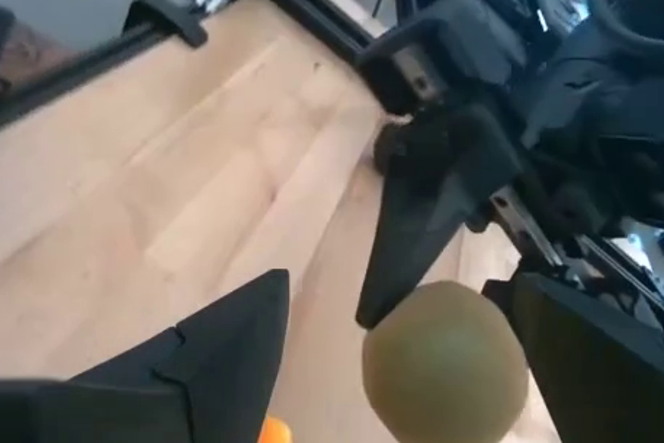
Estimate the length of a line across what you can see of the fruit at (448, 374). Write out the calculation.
Actual span ≈ 4.7 cm
Opposite edges: (389, 312), (505, 435)
Apparent span = √((505 − 389)² + (435 − 312)²) = 169 px
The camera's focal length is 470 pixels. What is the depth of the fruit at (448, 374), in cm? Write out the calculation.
Distance from the camera = focal length × actual span ÷ apparent span = 470 × 4.7 ÷ 169 = 13.1 cm
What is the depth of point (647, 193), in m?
0.175
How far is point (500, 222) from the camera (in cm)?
21.3
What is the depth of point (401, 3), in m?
0.530
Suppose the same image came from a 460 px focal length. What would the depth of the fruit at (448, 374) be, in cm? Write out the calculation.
Distance from the camera = focal length × actual span ÷ apparent span = 460 × 4.7 ÷ 169 = 12.8 cm
